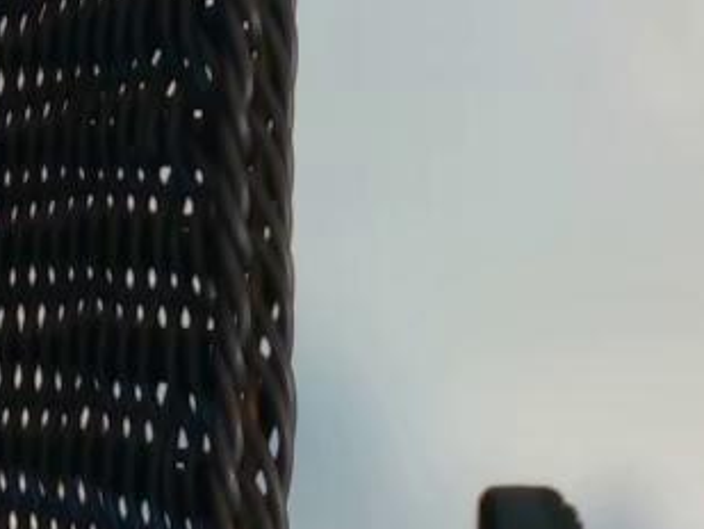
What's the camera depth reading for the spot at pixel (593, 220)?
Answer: 18.6 in
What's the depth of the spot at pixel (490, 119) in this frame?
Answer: 16.9 in
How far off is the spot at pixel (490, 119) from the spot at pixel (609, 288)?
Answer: 3.9 in
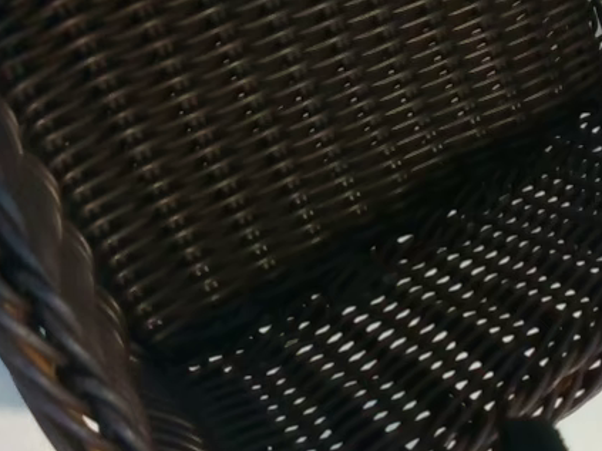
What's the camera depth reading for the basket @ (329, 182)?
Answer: 12.6 in
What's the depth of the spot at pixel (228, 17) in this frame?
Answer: 11.3 in
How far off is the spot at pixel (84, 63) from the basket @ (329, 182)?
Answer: 4.3 in
